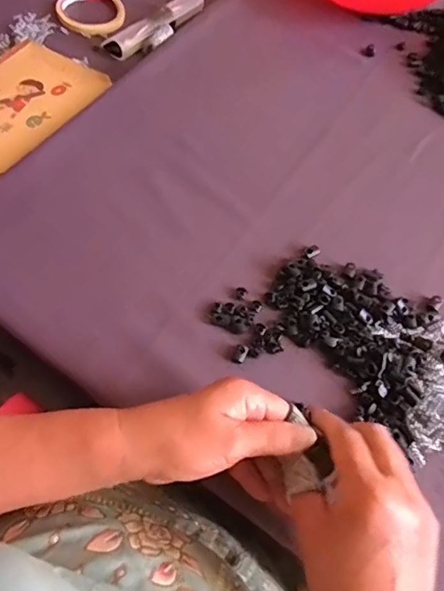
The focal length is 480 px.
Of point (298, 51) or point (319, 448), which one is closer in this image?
point (319, 448)

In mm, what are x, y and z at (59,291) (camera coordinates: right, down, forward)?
(-146, -4, 421)

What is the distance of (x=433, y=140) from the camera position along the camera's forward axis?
1.840 feet

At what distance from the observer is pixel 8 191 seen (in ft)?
1.486

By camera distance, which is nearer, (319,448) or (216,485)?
(319,448)

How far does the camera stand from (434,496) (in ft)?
1.211

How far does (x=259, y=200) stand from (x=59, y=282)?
220 mm

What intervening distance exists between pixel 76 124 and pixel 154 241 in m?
0.173

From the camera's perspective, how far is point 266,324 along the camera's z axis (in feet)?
1.383

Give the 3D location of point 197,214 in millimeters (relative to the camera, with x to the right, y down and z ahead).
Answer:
(-26, -83, 491)

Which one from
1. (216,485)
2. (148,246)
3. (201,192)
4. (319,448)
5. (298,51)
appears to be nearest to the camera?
(319,448)

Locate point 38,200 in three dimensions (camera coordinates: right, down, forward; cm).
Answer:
(-17.7, -9.2, 45.1)

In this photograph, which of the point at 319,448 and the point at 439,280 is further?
the point at 439,280

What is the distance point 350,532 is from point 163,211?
328mm

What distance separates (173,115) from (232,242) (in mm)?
180

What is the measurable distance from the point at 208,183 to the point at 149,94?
13.7 cm

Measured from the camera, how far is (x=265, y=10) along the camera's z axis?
2.226 ft

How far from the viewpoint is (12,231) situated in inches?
17.18

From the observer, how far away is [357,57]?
633 mm

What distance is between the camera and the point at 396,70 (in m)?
0.623

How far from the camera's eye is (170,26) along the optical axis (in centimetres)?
61.4

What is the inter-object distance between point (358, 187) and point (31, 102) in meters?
0.386

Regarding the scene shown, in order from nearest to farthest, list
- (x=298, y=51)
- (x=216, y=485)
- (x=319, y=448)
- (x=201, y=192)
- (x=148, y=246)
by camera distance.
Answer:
(x=319, y=448) → (x=216, y=485) → (x=148, y=246) → (x=201, y=192) → (x=298, y=51)
